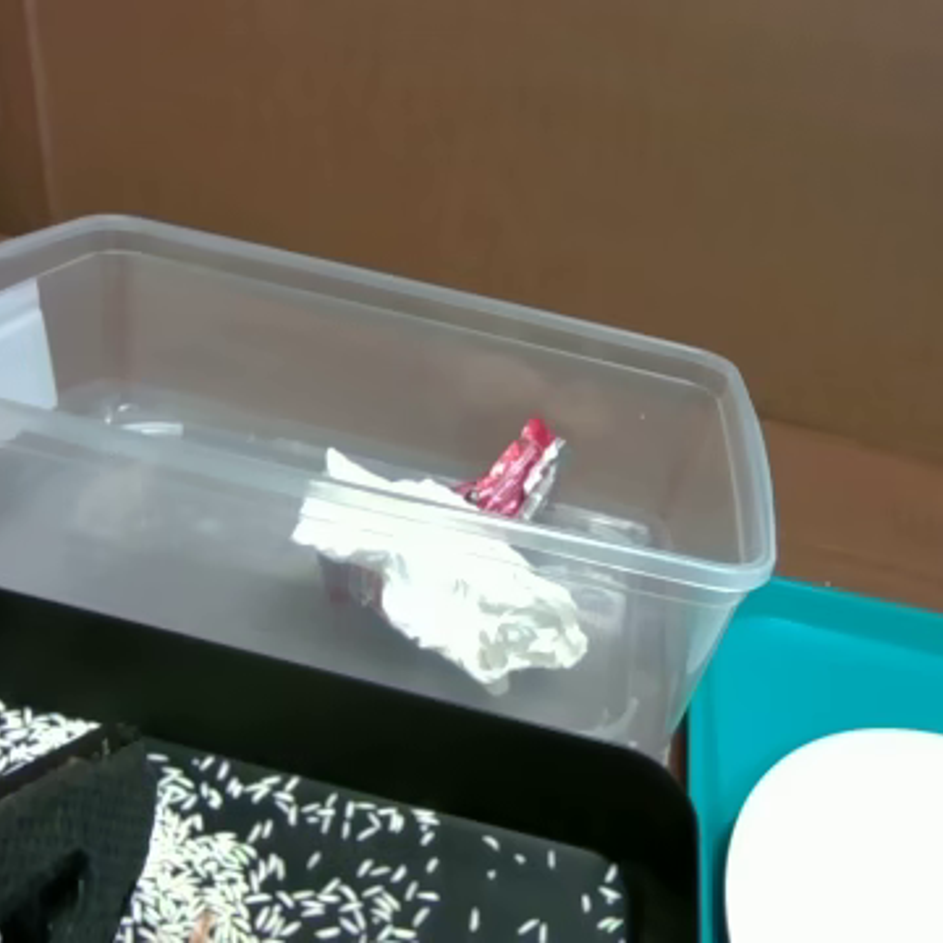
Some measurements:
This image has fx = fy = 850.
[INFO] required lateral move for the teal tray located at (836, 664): right
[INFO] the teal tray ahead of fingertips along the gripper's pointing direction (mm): 243
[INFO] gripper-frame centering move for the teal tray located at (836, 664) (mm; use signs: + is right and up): 126, -179
